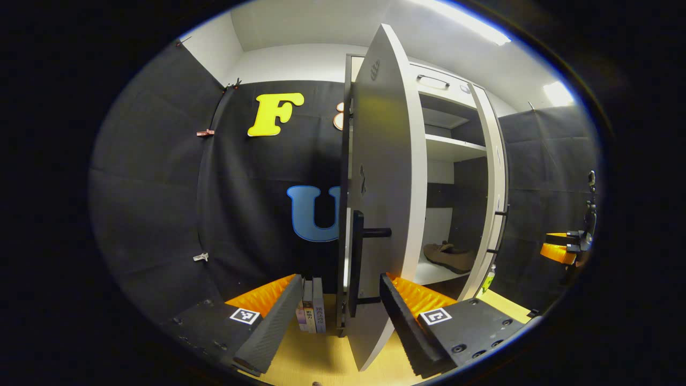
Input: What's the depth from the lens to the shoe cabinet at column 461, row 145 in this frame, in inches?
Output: About 16.2 inches
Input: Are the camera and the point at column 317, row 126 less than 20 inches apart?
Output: Nope
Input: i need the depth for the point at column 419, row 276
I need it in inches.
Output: About 16.9 inches
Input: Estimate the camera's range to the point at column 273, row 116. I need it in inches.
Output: About 32.1 inches
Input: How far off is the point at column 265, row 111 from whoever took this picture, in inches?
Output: About 31.4 inches
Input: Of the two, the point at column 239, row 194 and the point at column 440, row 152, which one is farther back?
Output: The point at column 239, row 194
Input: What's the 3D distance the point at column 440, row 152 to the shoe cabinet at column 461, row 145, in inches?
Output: About 4.7 inches
